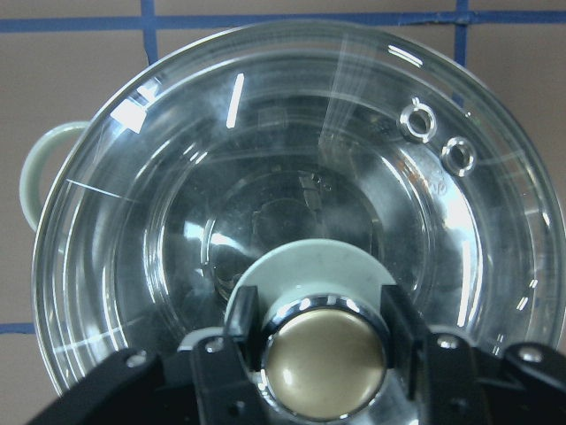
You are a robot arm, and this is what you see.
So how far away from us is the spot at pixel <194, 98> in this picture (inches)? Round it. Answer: Looks like 7 in.
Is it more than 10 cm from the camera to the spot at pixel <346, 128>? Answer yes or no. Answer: Yes.
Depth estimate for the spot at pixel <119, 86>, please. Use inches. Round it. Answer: 13 in from the camera.
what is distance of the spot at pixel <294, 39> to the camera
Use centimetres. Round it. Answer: The spot at pixel <294, 39> sits about 18 cm away.
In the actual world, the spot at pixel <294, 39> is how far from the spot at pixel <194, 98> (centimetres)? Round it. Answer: 5 cm or so.
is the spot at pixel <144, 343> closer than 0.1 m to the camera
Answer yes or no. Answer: No.
